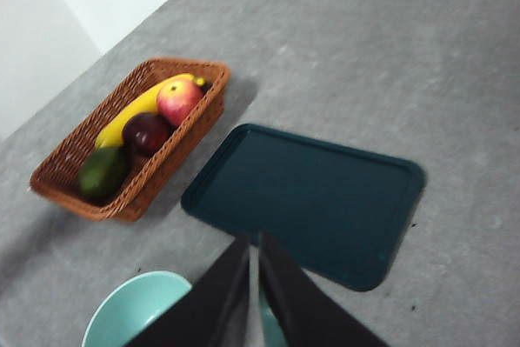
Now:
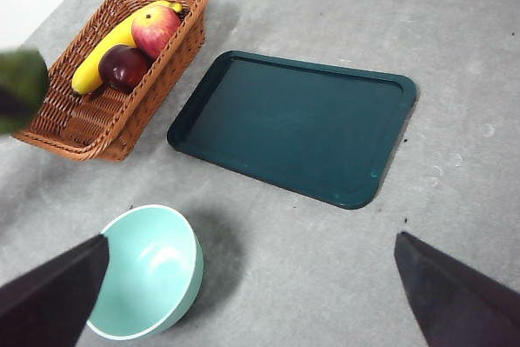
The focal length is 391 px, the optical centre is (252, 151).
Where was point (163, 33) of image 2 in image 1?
[185, 104]
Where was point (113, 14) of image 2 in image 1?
[140, 82]
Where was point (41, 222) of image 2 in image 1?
[48, 278]
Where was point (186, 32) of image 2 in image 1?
[207, 104]
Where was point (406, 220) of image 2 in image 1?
[413, 307]
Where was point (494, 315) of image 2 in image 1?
on the gripper
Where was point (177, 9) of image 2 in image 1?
[201, 82]
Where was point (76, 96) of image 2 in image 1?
[97, 156]
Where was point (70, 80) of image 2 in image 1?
[93, 140]
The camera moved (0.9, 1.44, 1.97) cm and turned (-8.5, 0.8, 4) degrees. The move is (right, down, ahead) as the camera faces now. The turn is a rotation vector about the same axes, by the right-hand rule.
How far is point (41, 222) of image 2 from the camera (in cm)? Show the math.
Same point in image 1: (48, 278)
Lens distortion: small
Corrected for the turn = (48, 278) rotated by (8.5, -0.8, -4) degrees = (56, 231)
Parallax in x = 56 - 41 = 15 px
Pixels from centre = 56 - 252 = -196 px
Depth = (focal length * move right - pixels from centre * move ahead) / parallax = (391 * 0.9 - (-196) * 1.97) / 15 = (351.9 - (-386.12)) / 15 = 738.02 / 15 = 49.2 cm
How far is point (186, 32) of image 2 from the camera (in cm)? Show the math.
Same point in image 1: (207, 104)
Lens distortion: small
Corrected for the turn = (207, 104) rotated by (8.5, -0.8, -4) degrees = (195, 47)
Parallax in y = 47 - 32 = 15 px
Pixels from centre = 47 - 151 = -104 px
Depth = (focal length * move down - pixels from centre * move ahead) / parallax = (391 * 1.44 - (-104) * 1.97) / 15 = (563.04 - (-204.88)) / 15 = 767.92 / 15 = 51.2 cm
